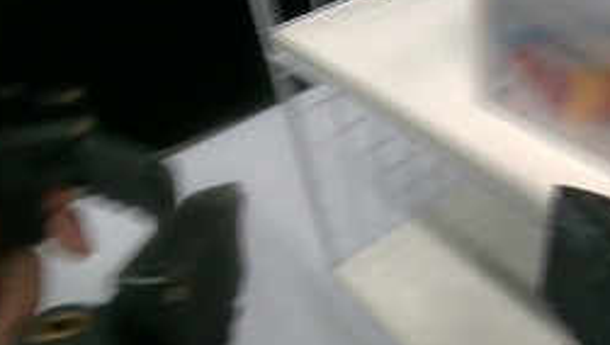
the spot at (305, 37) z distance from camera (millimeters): 253
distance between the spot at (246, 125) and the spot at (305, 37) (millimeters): 315
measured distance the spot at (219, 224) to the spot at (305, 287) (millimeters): 316
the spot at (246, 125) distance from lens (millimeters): 562
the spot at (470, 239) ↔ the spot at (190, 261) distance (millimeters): 338
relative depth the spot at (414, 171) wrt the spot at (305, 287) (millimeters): 65
